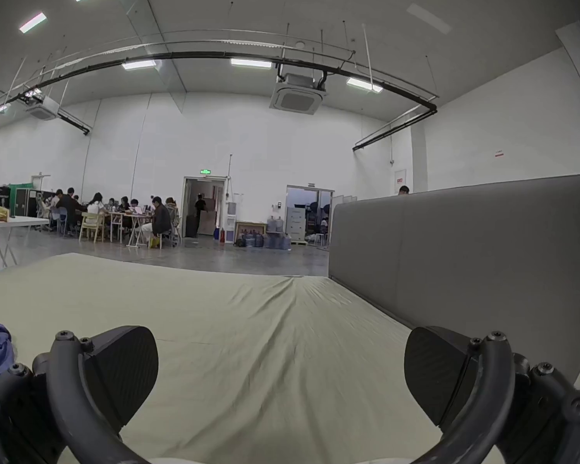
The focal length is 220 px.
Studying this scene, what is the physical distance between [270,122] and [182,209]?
4209mm

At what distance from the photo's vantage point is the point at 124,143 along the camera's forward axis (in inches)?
231.97

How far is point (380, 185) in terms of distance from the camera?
801.1 cm

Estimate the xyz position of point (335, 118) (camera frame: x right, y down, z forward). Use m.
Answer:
(1.778, -4.269, 7.500)

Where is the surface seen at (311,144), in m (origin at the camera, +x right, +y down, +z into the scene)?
(0.797, -3.097, 7.384)

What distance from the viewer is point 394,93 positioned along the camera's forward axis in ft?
19.141

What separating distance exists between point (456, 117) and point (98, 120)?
12.801 m

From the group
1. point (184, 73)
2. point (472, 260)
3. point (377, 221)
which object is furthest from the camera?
point (184, 73)

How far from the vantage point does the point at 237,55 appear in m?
2.972

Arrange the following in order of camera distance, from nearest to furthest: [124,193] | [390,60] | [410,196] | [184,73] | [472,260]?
[472,260], [410,196], [390,60], [184,73], [124,193]

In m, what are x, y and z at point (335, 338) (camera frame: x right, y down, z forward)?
(0.150, 0.344, 0.655)

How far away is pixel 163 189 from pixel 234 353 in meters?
7.299

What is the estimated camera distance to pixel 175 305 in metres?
0.762

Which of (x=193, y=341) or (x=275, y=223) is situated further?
(x=275, y=223)

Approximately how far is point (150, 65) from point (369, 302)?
7.374 metres

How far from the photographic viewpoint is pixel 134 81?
16.311ft

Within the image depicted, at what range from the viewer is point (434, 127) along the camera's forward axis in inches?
248.12

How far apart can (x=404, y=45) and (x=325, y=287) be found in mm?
5861

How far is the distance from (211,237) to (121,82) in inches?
261.06

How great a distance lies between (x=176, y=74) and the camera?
16.510ft

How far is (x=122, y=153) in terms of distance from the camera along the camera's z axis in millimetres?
5902

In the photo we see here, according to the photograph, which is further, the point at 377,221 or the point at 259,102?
the point at 259,102

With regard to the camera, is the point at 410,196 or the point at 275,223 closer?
the point at 410,196
